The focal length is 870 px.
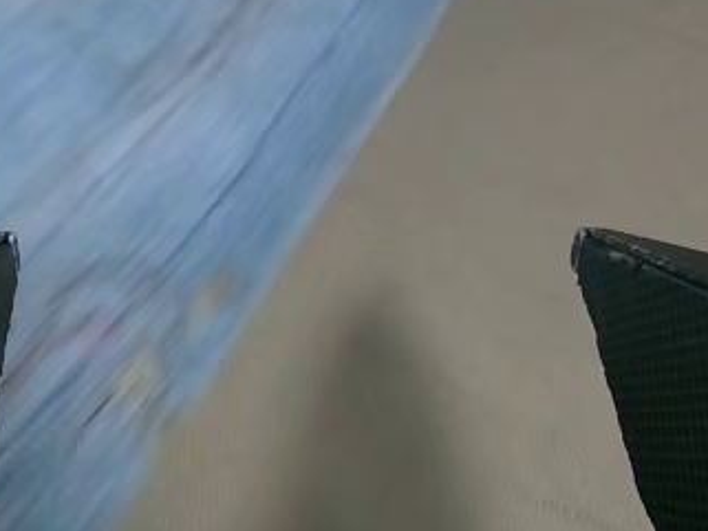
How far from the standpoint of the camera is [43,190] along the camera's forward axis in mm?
114

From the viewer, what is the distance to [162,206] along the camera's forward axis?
126 mm

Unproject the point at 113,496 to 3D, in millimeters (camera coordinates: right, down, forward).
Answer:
(-33, 32, 119)

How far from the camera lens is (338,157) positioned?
0.161 metres

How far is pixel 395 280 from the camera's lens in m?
0.157

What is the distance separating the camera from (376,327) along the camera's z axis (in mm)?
151

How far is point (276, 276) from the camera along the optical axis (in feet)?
0.488

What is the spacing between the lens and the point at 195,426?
132 mm

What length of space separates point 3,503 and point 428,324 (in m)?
0.077

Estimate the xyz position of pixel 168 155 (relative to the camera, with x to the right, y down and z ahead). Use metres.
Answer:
(-0.028, -0.017, 0.127)

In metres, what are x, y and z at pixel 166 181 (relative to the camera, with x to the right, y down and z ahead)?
(-0.028, -0.012, 0.127)

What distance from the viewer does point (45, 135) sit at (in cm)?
11.7

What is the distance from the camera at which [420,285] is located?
15.8 cm

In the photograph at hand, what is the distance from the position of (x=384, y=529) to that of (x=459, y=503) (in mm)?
13

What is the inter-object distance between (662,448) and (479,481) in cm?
5.4

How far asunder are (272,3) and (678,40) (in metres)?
0.106

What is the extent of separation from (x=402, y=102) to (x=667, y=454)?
0.338ft
